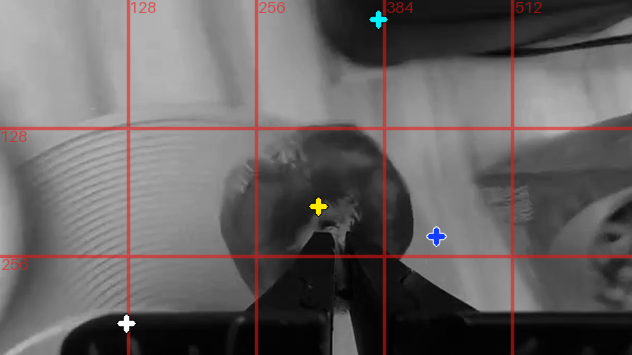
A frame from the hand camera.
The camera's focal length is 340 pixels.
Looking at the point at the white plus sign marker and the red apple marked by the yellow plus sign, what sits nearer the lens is the point at the white plus sign marker.
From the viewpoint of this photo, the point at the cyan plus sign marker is 17.7 cm away.
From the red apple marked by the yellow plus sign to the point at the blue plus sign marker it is 15.3 cm.
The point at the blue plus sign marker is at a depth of 23.2 cm.
